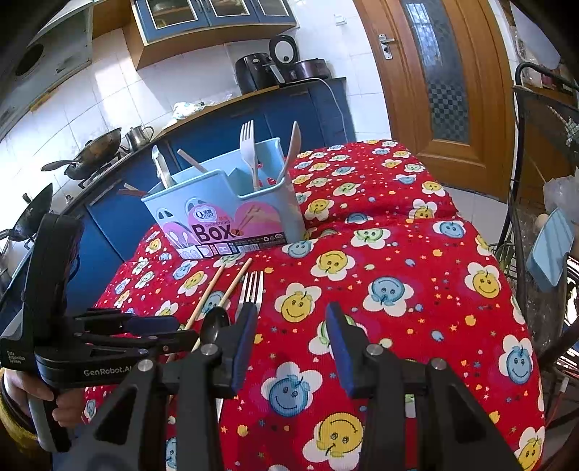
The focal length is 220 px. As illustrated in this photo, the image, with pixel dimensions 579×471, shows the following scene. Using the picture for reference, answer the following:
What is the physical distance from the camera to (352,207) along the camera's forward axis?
268 mm

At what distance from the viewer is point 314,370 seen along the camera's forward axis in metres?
0.13

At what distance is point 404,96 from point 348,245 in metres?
1.37

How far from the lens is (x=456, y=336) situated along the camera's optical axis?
0.362 feet

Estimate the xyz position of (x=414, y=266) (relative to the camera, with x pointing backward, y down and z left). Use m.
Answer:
(-0.167, 0.013, -0.105)

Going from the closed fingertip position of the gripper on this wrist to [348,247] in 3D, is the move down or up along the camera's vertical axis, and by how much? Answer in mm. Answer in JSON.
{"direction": "up", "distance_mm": 40}

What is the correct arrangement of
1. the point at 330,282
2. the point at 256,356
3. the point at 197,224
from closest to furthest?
the point at 256,356, the point at 330,282, the point at 197,224

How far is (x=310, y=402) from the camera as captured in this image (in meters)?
0.11

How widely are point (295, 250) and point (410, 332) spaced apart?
141 millimetres

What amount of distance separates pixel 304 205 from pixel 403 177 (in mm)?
153

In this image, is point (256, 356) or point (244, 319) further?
point (256, 356)

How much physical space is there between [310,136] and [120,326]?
1255mm

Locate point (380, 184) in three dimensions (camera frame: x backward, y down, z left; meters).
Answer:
(-0.276, -0.091, -0.123)

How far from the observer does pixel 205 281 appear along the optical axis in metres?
0.24

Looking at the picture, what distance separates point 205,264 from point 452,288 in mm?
267

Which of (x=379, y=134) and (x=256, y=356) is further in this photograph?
(x=379, y=134)

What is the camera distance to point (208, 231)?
0.25 meters

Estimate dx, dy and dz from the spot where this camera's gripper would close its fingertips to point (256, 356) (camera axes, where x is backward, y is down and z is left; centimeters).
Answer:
(-2.3, 4.2, 2.7)

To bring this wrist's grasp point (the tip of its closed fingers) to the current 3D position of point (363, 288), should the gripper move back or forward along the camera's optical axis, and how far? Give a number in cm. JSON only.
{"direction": "forward", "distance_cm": 4.0}

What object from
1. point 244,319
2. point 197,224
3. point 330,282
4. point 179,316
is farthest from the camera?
point 197,224

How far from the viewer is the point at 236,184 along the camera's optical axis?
25.0 centimetres

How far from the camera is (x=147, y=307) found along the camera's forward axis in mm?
241

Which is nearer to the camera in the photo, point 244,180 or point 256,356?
point 256,356

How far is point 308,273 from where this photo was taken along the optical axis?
0.661 feet

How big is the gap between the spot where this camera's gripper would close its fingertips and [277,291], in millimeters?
68

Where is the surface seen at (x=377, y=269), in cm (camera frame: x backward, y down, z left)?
(-17.9, 1.5, -7.5)

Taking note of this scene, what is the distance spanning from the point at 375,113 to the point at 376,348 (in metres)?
1.59
